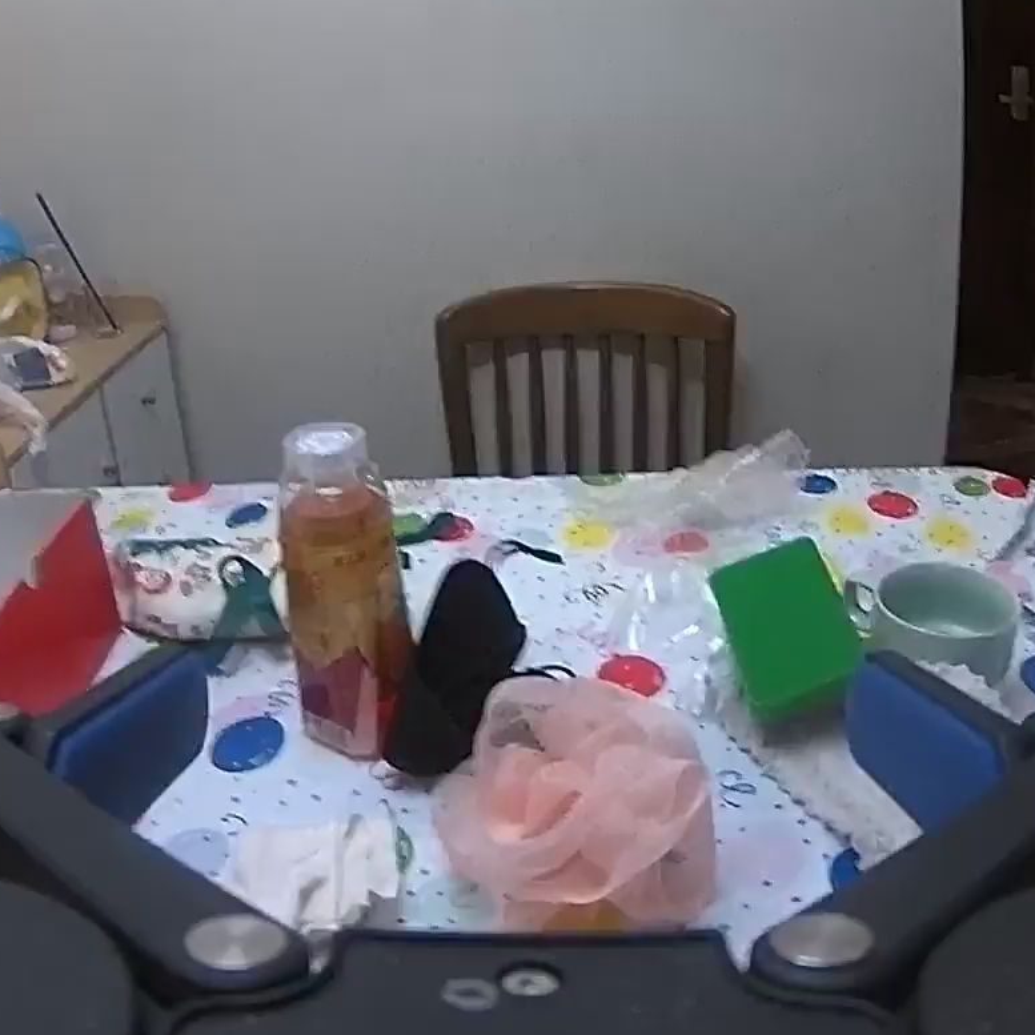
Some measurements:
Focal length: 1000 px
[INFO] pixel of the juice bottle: (343, 589)
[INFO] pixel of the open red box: (49, 597)
